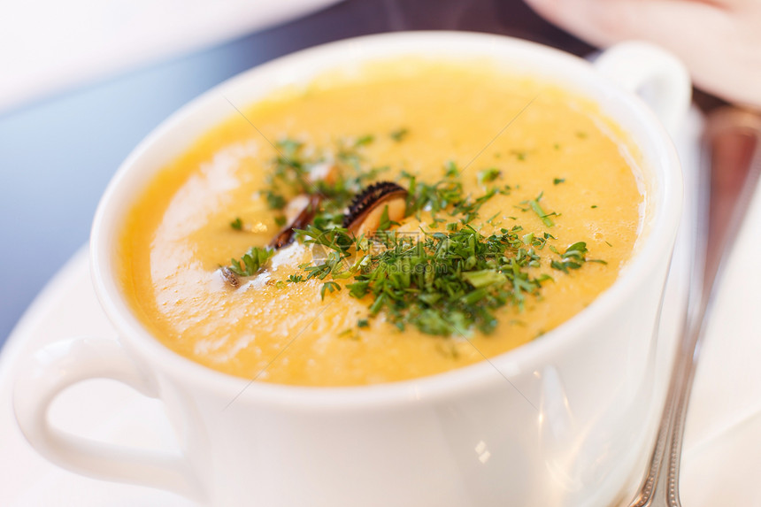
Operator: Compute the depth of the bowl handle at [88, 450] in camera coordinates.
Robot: 192 mm
